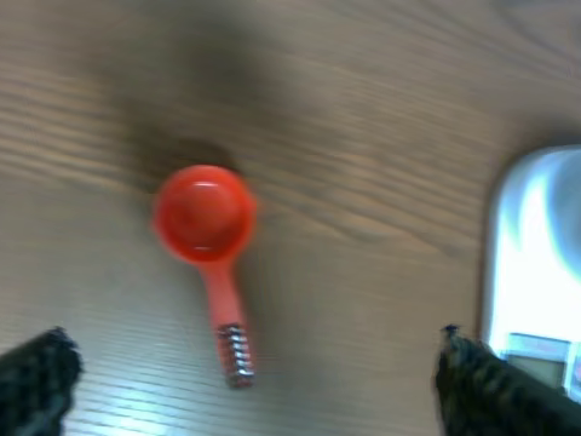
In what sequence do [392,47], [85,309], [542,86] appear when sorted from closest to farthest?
[85,309] → [392,47] → [542,86]

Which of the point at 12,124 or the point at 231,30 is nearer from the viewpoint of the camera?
the point at 12,124

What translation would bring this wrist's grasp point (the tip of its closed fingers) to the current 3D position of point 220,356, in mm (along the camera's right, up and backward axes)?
(-41, -64, -180)

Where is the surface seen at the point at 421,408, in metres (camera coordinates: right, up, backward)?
(0.102, -0.149, -0.314)

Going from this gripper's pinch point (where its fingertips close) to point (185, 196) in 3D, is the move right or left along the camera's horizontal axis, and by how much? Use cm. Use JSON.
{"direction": "left", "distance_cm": 6.3}

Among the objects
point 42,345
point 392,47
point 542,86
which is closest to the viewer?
point 42,345

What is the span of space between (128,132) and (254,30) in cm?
13.2

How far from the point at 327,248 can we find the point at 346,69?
15.2cm

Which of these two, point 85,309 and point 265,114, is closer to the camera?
point 85,309

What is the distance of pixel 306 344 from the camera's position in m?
0.295

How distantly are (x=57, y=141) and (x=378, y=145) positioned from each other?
0.810 feet

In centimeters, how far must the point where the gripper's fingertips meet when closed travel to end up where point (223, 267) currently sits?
17.1

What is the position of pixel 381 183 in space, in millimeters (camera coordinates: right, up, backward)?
(74, 28, -330)

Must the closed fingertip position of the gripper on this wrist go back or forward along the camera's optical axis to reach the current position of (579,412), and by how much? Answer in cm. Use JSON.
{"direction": "back", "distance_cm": 3.0}

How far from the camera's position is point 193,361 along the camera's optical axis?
27.1 centimetres

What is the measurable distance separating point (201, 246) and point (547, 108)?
349 millimetres

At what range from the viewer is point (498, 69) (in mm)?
379

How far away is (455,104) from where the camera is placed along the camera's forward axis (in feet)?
1.183

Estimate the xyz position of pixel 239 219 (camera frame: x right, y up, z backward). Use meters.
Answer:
(-0.036, -0.001, -0.271)

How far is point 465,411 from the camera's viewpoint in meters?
0.093

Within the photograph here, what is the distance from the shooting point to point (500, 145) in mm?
368

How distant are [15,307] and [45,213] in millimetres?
64

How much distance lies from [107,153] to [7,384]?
0.230m

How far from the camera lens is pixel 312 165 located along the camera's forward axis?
31.5 centimetres

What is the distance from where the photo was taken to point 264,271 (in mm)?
293

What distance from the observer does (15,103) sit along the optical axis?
0.852ft
